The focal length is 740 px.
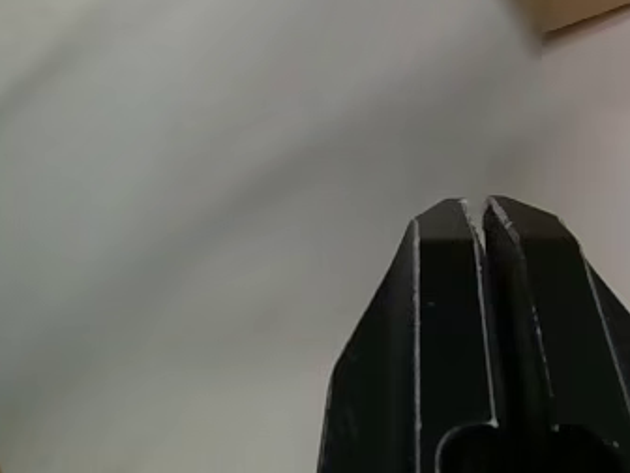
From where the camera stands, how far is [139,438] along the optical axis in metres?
0.17

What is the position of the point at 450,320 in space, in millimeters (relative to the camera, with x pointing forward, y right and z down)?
(69, 13, 8)

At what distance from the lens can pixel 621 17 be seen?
0.18 m

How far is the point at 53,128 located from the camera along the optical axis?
20.8cm

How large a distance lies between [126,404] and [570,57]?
0.14 meters

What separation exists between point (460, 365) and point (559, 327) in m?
0.01

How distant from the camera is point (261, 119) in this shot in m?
0.20

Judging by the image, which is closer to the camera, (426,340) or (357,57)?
(426,340)

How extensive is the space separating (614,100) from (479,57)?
0.04m

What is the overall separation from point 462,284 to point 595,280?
0.01 metres

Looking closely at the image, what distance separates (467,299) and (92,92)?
16.5cm

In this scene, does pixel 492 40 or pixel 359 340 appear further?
pixel 492 40

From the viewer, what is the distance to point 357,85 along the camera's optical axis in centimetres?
19.3

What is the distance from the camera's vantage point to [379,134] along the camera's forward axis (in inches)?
7.34

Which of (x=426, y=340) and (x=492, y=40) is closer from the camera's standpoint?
(x=426, y=340)

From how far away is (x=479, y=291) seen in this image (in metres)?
0.07

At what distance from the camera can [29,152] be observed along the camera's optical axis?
20.7 centimetres

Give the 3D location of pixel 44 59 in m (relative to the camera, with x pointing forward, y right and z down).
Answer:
(0.218, -0.077, -0.051)

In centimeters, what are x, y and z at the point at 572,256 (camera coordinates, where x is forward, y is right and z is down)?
(7.3, 2.7, 0.2)

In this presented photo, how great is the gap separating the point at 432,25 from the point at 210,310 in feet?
0.31

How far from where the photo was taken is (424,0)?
0.20 meters
